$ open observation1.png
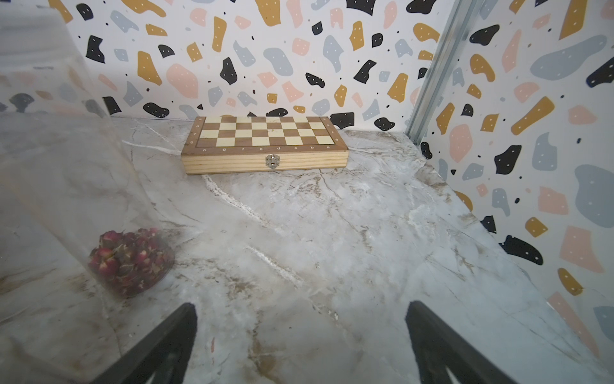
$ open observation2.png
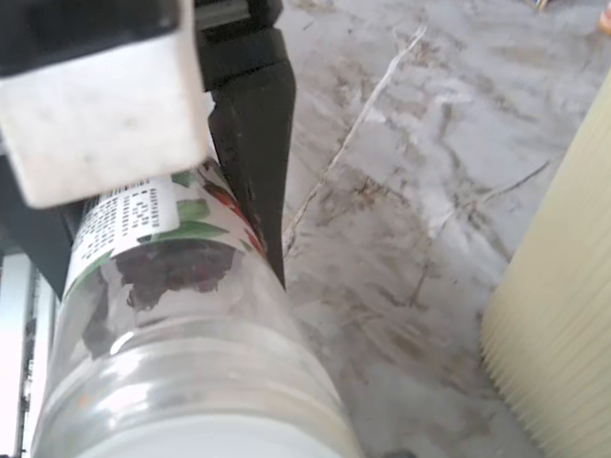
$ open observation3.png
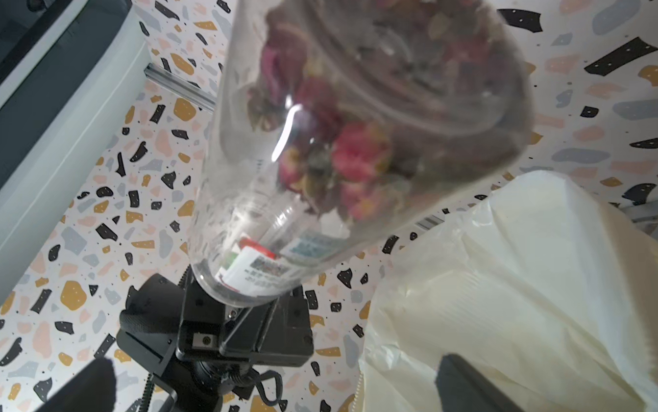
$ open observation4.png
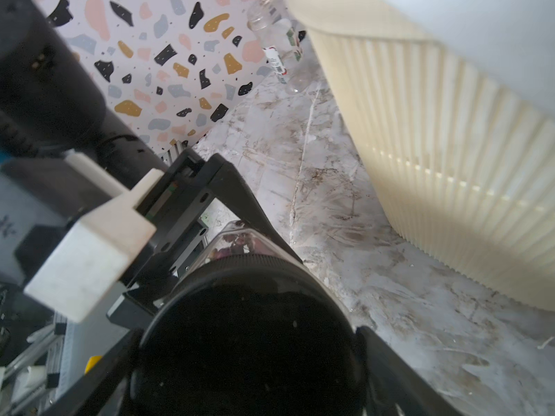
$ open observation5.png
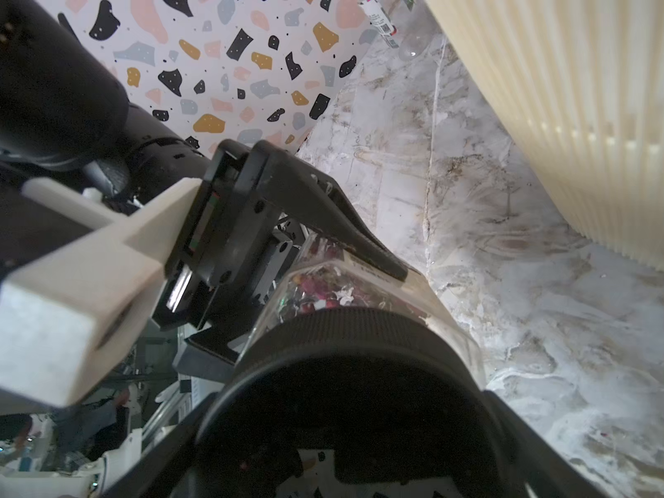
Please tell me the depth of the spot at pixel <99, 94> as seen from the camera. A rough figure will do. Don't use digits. thirteen centimetres
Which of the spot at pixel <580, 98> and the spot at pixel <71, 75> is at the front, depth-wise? the spot at pixel <580, 98>
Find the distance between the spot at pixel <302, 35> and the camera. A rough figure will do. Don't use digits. fifty-five centimetres
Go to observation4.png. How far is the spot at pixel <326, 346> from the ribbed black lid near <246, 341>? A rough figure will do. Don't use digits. three centimetres
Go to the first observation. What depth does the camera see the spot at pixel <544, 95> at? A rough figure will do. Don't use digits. twenty-eight centimetres
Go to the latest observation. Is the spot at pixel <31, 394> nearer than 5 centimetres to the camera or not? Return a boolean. false
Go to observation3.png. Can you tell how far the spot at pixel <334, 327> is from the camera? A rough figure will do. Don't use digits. eighty-one centimetres
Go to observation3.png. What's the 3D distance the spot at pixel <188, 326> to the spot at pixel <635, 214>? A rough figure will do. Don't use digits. sixty-two centimetres
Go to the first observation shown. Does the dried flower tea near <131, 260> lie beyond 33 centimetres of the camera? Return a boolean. false
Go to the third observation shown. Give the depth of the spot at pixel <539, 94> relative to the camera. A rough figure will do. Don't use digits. forty-seven centimetres
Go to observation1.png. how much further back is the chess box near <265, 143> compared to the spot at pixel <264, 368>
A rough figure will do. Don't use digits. seventeen centimetres
